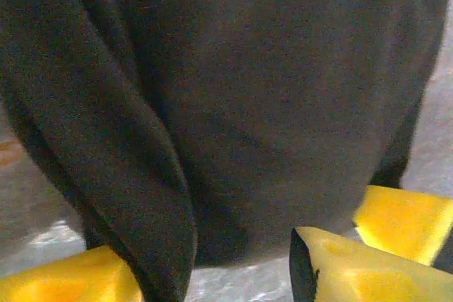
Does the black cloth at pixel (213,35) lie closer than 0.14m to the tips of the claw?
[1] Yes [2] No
1

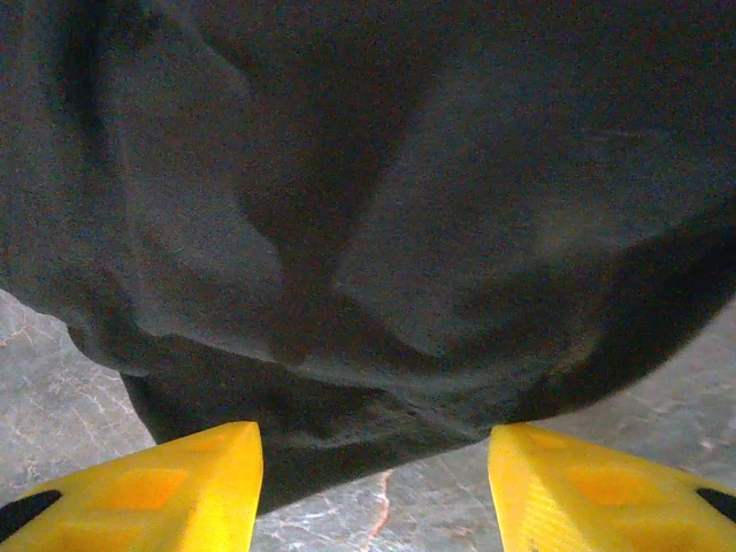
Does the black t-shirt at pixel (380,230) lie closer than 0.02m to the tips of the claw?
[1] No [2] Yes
1

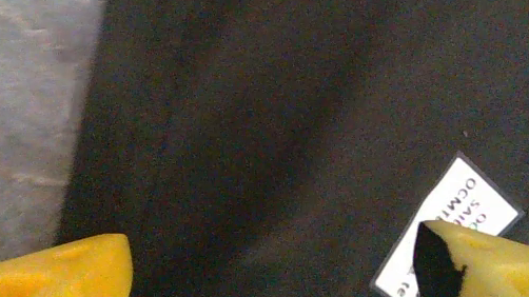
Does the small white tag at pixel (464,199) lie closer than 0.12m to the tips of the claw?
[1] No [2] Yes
2

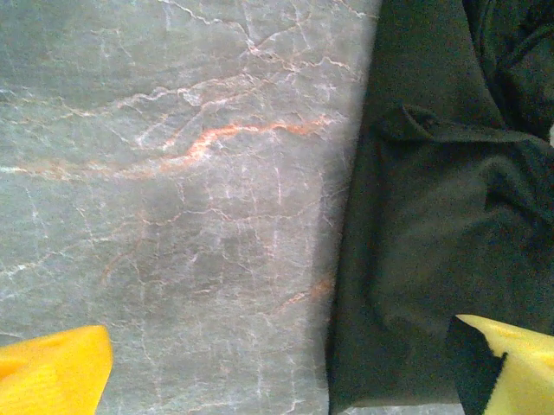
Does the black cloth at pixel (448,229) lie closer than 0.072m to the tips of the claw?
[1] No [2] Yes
1

